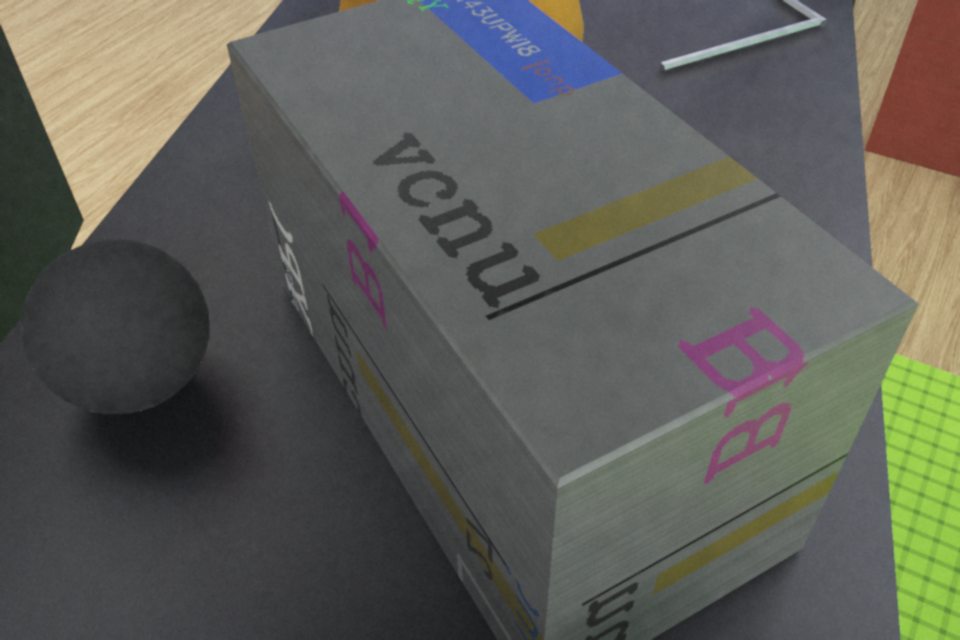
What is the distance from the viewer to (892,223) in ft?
5.691

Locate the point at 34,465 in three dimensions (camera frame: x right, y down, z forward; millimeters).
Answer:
(-101, 33, 205)

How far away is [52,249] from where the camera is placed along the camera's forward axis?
0.514 metres

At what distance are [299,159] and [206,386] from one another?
75 millimetres

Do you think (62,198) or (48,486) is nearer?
(48,486)

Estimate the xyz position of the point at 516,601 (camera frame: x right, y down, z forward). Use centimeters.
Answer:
(0.6, 4.7, 15.2)

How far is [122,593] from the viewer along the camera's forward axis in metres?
0.183

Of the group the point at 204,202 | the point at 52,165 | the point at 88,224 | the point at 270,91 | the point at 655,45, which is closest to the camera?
the point at 270,91

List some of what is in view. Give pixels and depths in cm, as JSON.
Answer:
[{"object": "box", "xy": [559, 310], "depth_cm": 13.5}, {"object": "ball", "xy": [115, 326], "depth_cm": 18.9}]

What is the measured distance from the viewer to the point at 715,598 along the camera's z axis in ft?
0.587

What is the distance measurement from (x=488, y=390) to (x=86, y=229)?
1.807 meters

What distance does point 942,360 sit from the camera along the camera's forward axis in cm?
149.5

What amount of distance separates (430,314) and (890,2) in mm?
2574

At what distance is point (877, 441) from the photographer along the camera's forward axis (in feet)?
0.679

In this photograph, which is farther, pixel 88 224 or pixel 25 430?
pixel 88 224

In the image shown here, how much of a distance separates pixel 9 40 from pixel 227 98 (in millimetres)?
2316

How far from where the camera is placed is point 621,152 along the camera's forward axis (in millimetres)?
162

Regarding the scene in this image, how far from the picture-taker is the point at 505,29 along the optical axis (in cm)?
19.2
